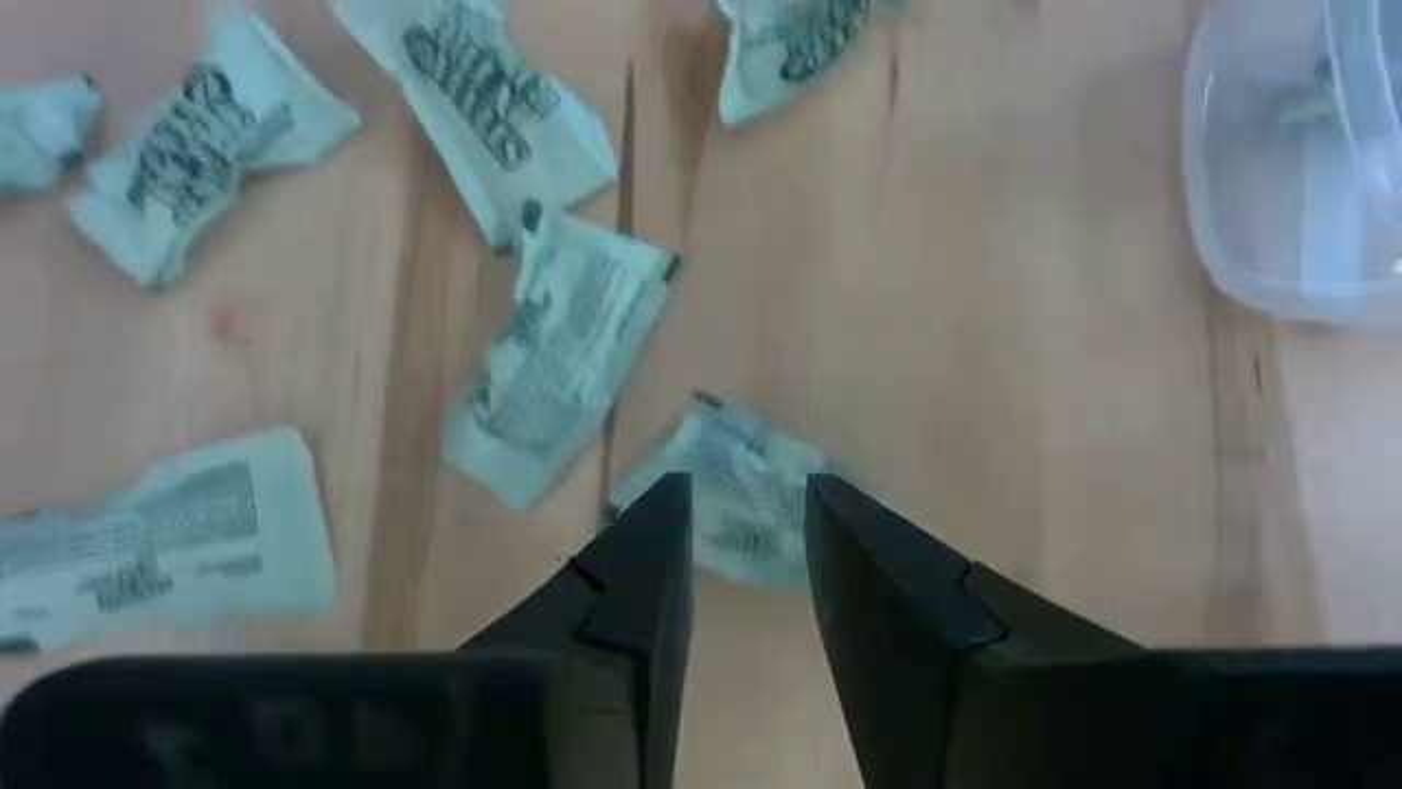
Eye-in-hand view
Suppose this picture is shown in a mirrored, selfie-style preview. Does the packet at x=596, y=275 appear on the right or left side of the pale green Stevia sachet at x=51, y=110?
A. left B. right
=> A
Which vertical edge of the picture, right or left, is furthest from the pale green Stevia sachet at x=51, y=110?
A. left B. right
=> B
